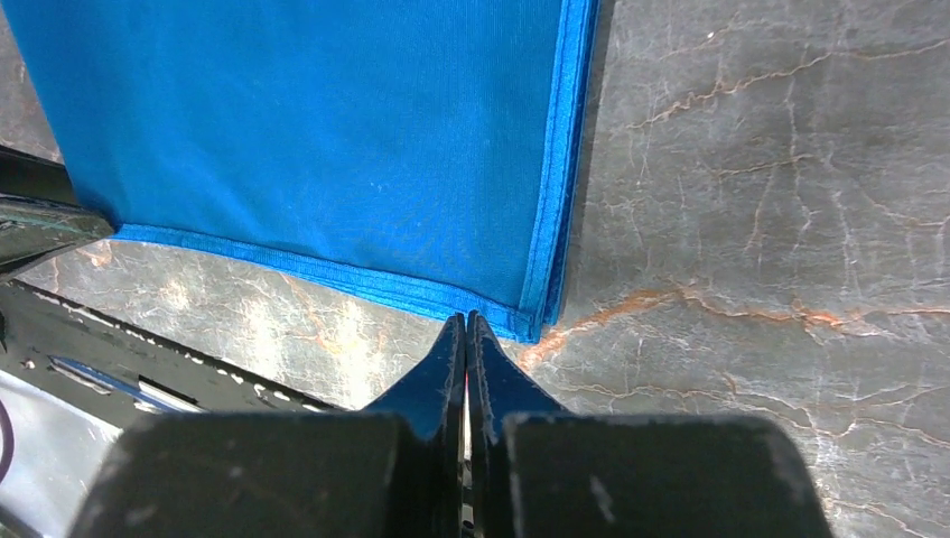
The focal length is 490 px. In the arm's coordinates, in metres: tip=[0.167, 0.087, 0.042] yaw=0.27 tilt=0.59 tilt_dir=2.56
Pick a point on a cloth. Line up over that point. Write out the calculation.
Cloth: pixel (331, 140)
Spot straight below the gripper: (503, 281)
Offset right in the picture ≈ -0.070 m
Offset up in the picture ≈ 0.045 m
Picture right, in the arm's axes = (cos(yaw), sin(yaw)) = (cos(0.27), sin(0.27)) = (0.964, 0.267)
Picture up, in the arm's axes = (-sin(yaw), cos(yaw)) = (-0.267, 0.964)
Move = offset right × picture right + offset up × picture up = -0.070 × (0.964, 0.267) + 0.045 × (-0.267, 0.964) = (-0.079, 0.025) m
New position = tip + move = (0.167, 0.087) + (-0.079, 0.025) = (0.088, 0.112) m
Distance to move = √((-0.079)² + 0.025²) = 0.083 m
Lined up before the move (within 0.02 m)? 0.083 ≥ 0.02, so no
